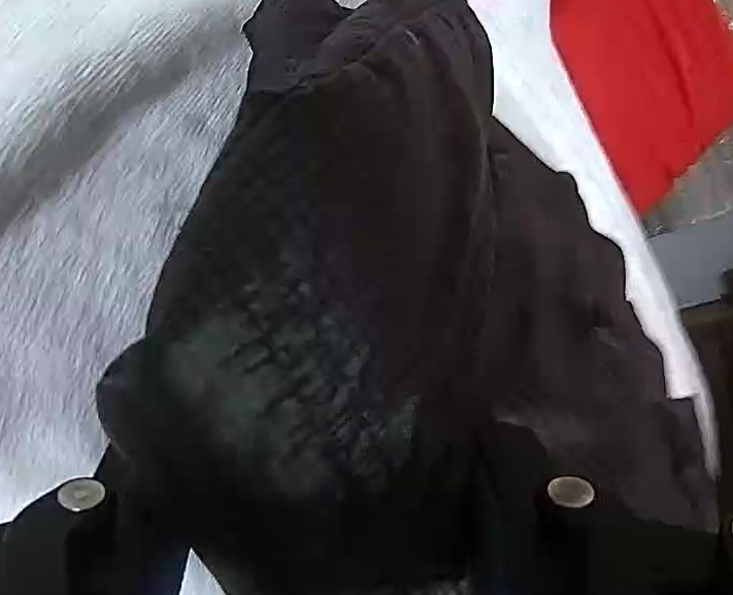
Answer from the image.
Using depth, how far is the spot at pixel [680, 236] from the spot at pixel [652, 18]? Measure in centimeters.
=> 51.1 cm
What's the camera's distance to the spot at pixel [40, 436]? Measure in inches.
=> 4.4 in
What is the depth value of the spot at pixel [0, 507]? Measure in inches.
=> 4.0 in
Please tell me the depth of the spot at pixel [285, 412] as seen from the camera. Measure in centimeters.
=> 9.1 cm
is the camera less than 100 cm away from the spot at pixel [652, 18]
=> yes
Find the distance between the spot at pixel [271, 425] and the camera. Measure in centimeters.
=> 9.1 cm
